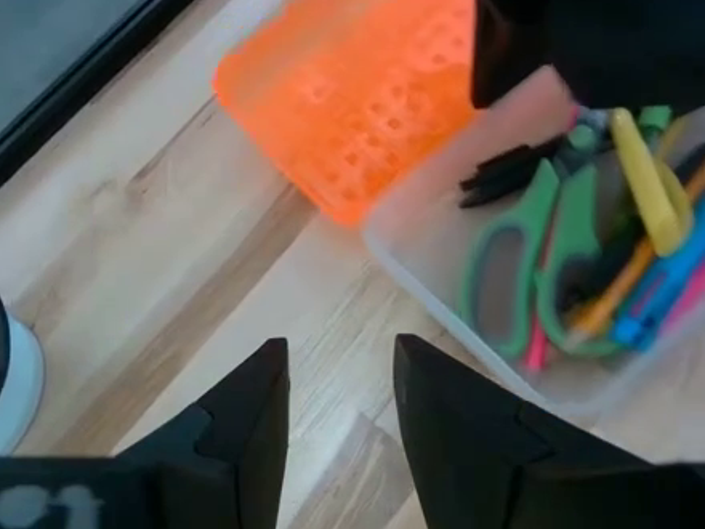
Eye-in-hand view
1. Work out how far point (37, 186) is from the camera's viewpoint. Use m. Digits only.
0.358
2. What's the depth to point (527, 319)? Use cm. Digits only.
24.7
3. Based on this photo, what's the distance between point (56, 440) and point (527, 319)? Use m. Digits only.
0.255
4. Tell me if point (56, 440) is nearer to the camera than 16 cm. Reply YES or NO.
NO.
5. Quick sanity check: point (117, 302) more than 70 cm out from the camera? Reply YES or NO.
NO.
